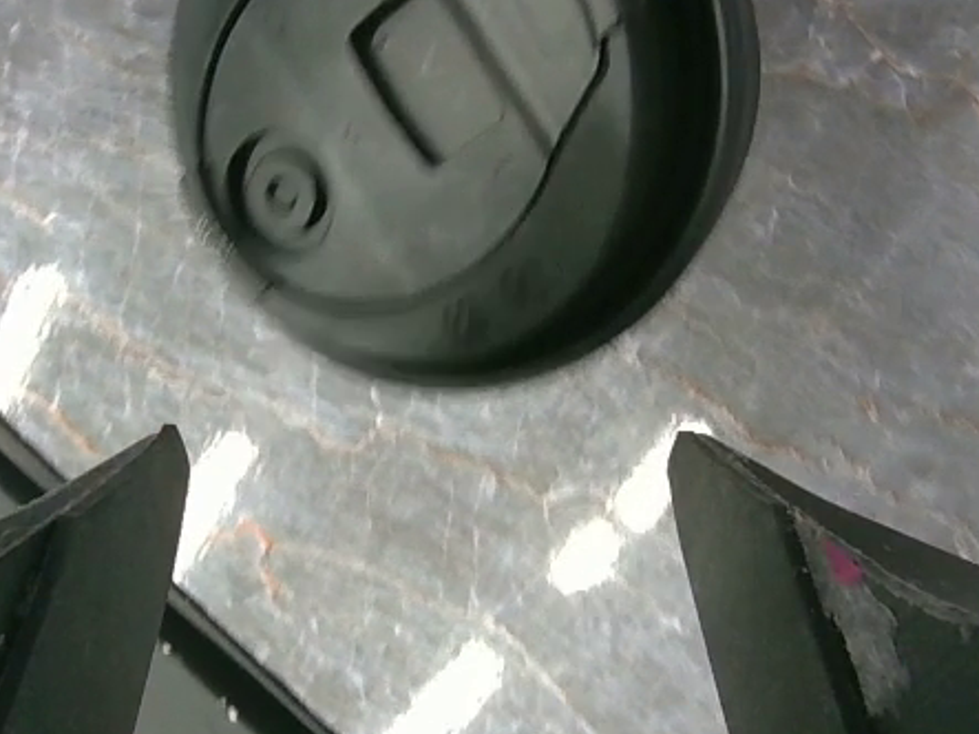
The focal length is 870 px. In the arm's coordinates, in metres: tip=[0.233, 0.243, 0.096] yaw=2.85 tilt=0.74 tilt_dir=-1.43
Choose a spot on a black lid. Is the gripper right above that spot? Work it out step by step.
Black lid: pixel (465, 45)
Spot straight below the gripper: (544, 351)
Error right in the image ≈ 0.016 m (as if seen from straight overhead; perspective puts the point's pixel left of the landing spot)
Error up in the image ≈ 0.064 m
Image right, in the arm's axes = (cos(yaw), sin(yaw)) = (cos(2.85), sin(2.85)) = (-0.958, 0.287)
Image up, in the arm's axes = (-sin(yaw), cos(yaw)) = (-0.287, -0.958)
Move = error right × image right + error up × image up = 0.016 × (-0.958, 0.287) + 0.064 × (-0.287, -0.958) = (-0.034, -0.057) m
New position = tip + move = (0.233, 0.243) + (-0.034, -0.057) = (0.199, 0.186) m
Length of the move = √((-0.034)² + (-0.057)²) = 0.066 m
Lined up (within 0.02 m)? 0.066 ≥ 0.02, so no
